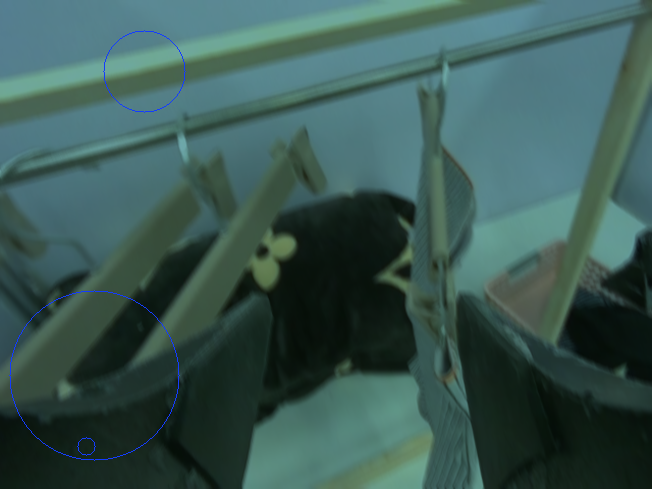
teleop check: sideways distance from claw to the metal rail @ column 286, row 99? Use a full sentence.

The TCP must translate sideways to align with the metal rail @ column 286, row 99, by 0.042 meters to the left.

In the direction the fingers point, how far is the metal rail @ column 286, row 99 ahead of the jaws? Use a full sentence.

Only counting the approach direction, the metal rail @ column 286, row 99 is forward of the fingertip plane by 0.135 meters.

